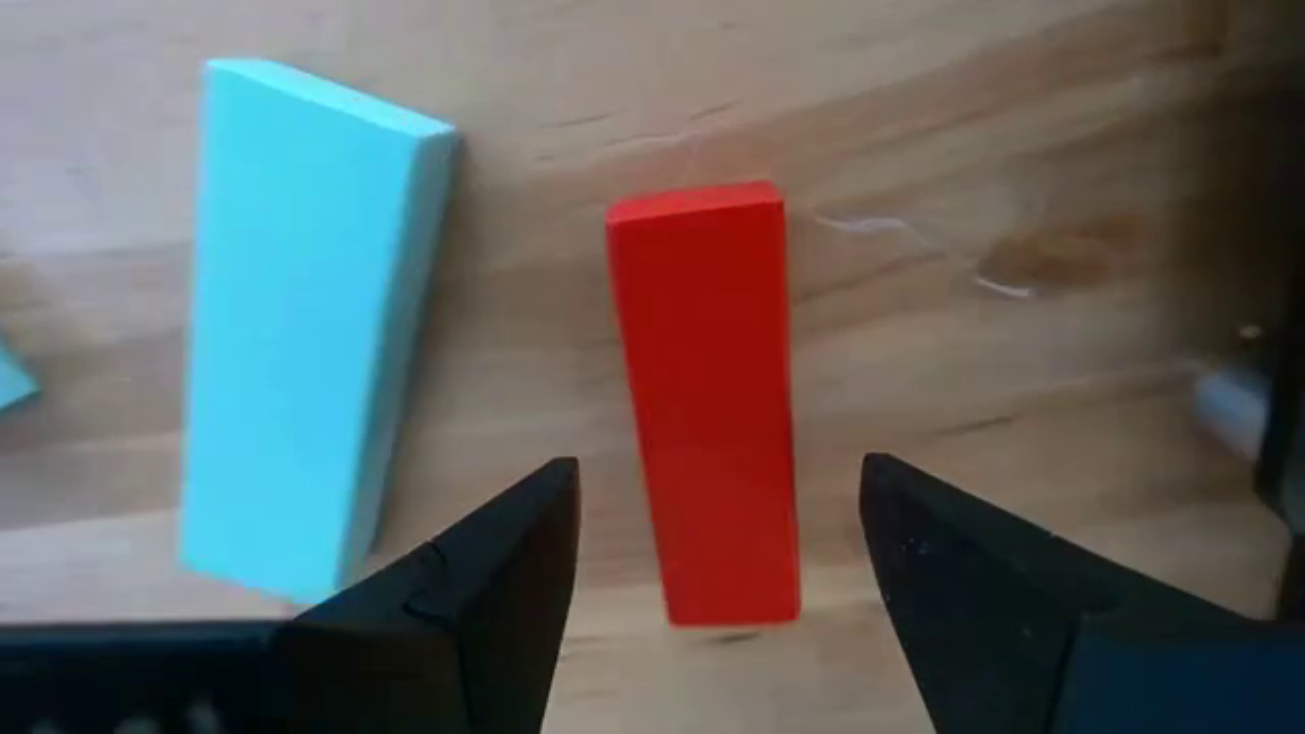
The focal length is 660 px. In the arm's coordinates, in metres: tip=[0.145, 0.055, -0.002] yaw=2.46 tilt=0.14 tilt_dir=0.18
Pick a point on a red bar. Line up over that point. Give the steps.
Red bar: pixel (702, 388)
Going straight down, the gripper lands at: (729, 479)
Error right in the picture ≈ -0.005 m
Error up in the picture ≈ 0.016 m
Picture right, in the arm's axes = (cos(yaw), sin(yaw)) = (cos(2.46), sin(2.46)) = (-0.777, 0.630)
Picture up, in the arm's axes = (-sin(yaw), cos(yaw)) = (-0.630, -0.777)
Move = error right · picture right + error up · picture up = -0.005 · (-0.777, 0.630) + 0.016 · (-0.630, -0.777) = (-0.006, -0.016) m
Target = tip + move = (0.145, 0.055) + (-0.006, -0.016) = (0.139, 0.039) m
Length of the move = √((-0.006)² + (-0.016)²) = 0.017 m
Lined up to begin with (within 0.02 m)? 0.017 < 0.02, so yes
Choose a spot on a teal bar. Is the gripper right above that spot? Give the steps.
Teal bar: pixel (306, 325)
Going straight down, the gripper lands at: (729, 479)
Error right in the picture ≈ -0.069 m
Error up in the picture ≈ 0.024 m
Picture right, in the arm's axes = (cos(yaw), sin(yaw)) = (cos(2.46), sin(2.46)) = (-0.777, 0.630)
Picture up, in the arm's axes = (-sin(yaw), cos(yaw)) = (-0.630, -0.777)
Move = error right · picture right + error up · picture up = -0.069 · (-0.777, 0.630) + 0.024 · (-0.630, -0.777) = (0.038, -0.062) m
Target = tip + move = (0.145, 0.055) + (0.038, -0.062) = (0.183, -0.007) m
Length of the move = √(0.038² + (-0.062)²) = 0.073 m
Lined up (within 0.02 m)? 0.073 ≥ 0.02, so no
